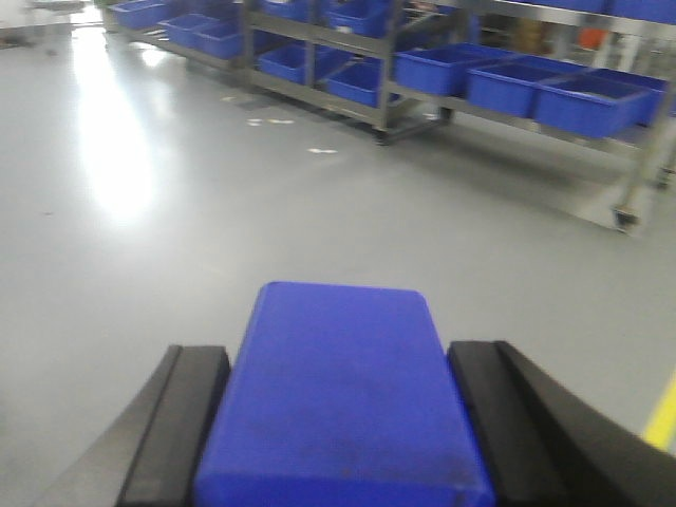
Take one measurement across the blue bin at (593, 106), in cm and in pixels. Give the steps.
True size ≈ 44.9 cm
Endpoints: (539, 95), (635, 116)
Size in the image = √((635 - 539)² + (116 - 95)²) = 98 px
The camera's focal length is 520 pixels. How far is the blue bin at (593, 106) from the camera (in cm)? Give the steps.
Distance = focal length × true size / size in the image = 520 × 44.9 / 98 = 238.2 cm
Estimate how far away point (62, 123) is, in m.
3.236
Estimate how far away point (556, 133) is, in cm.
236.6
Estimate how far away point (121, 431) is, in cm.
8.7
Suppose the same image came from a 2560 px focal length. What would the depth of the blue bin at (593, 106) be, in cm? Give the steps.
Distance = focal length × true size / size in the image = 2560 × 44.9 / 98 = 1172.9 cm
